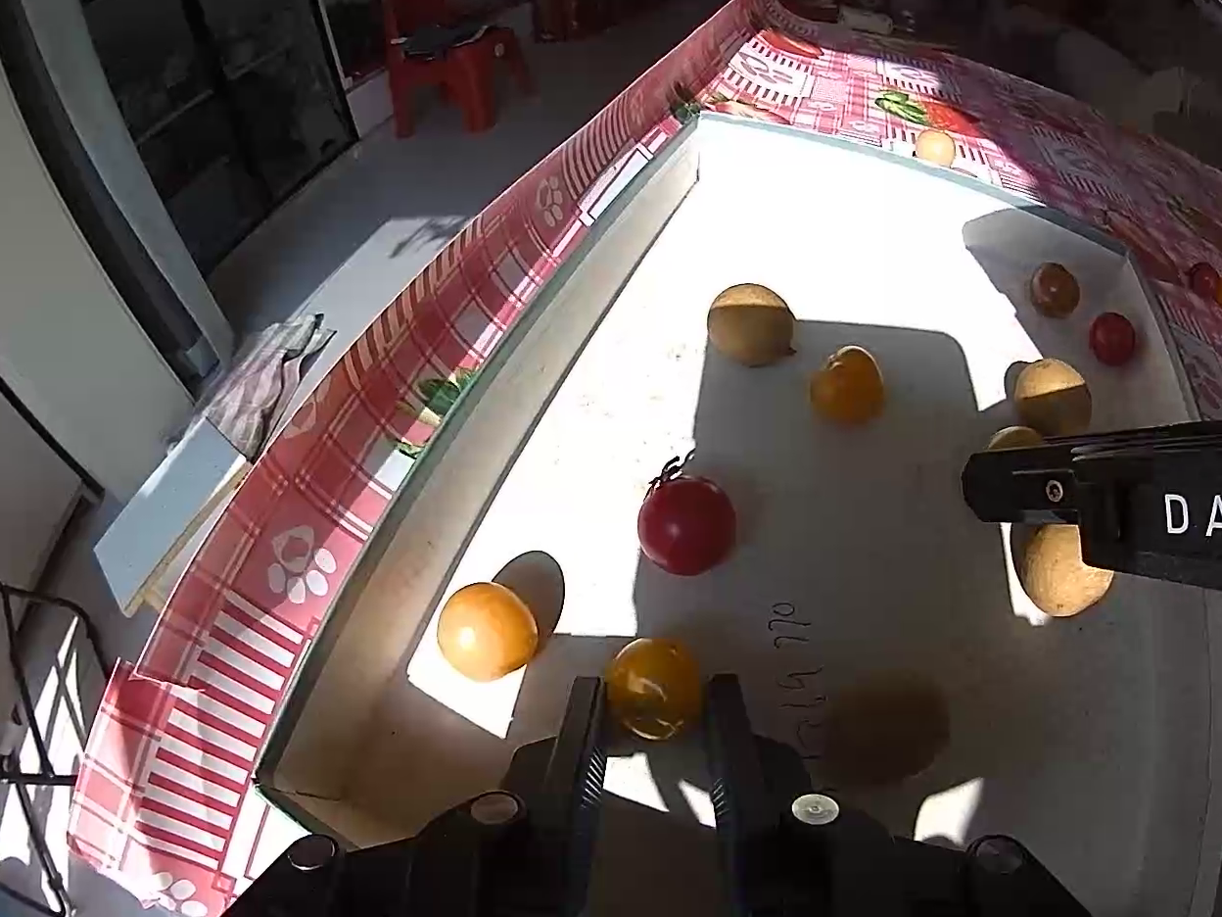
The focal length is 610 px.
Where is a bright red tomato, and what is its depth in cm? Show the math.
Position in the image: (687, 525)
Endpoints: (658, 566), (713, 482)
Span in pixels = √((713 − 658)² + (566 − 482)²) = 100 px
Actual span ≈ 2.2 cm
Depth = focal length × actual span / span in pixels = 610 × 2.2 / 100 = 13.4 cm
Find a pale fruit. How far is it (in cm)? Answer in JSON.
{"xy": [747, 321], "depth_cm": 16.4}
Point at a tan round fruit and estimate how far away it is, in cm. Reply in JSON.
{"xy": [1057, 578], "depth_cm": 12.6}
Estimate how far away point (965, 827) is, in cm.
11.3
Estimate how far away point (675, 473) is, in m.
0.16
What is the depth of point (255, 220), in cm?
127.8
